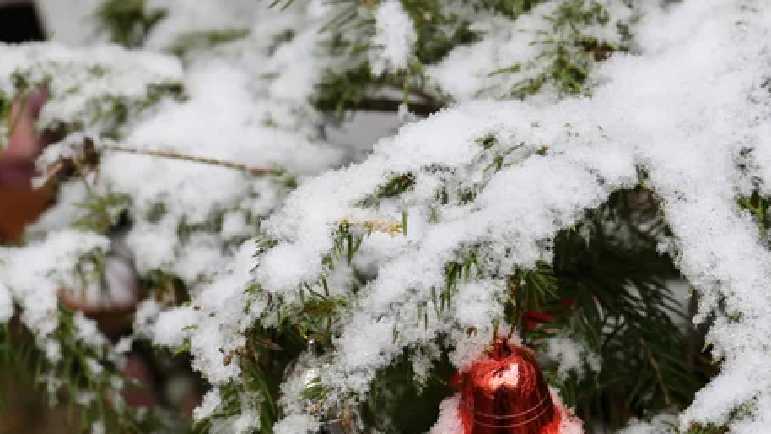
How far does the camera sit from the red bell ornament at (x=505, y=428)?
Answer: approx. 415 mm
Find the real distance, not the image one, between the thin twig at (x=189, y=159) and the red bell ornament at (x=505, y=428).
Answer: approx. 172 mm
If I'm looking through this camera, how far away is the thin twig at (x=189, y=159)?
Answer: approx. 475 mm
